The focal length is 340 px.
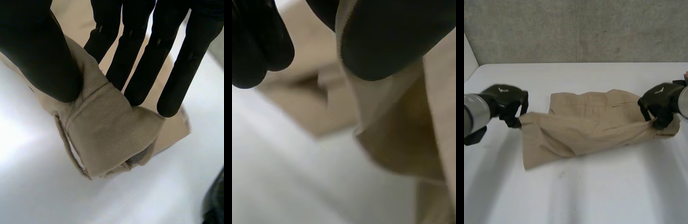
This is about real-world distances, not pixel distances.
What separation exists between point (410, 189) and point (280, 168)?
0.114 m

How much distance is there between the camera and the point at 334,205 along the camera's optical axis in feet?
0.909

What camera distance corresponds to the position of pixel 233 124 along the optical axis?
0.364 metres

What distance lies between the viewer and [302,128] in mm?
340

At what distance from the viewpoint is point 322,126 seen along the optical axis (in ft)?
1.099

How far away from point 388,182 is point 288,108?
0.447 feet

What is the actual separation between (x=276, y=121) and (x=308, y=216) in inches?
4.60

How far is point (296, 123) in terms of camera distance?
34.6cm

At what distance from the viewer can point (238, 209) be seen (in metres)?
0.289

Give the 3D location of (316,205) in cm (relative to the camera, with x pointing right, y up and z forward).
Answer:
(-2.3, -7.6, 27.9)

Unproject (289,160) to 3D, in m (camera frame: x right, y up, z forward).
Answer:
(-0.051, -0.046, 0.316)

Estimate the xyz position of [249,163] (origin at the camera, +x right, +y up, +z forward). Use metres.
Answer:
(-0.092, -0.050, 0.323)

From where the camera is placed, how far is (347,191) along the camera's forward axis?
0.931ft

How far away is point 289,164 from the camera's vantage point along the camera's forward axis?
12.33 inches

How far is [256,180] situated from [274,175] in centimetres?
1.8

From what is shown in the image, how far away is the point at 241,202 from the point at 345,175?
9.6 centimetres

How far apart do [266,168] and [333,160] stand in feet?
0.207

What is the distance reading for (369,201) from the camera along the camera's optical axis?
274mm
